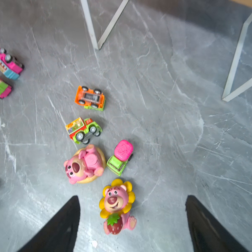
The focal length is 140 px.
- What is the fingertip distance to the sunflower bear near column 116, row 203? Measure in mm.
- ~124 millimeters
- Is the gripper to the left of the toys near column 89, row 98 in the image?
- No
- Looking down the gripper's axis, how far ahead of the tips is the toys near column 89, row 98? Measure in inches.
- ~7.0 inches
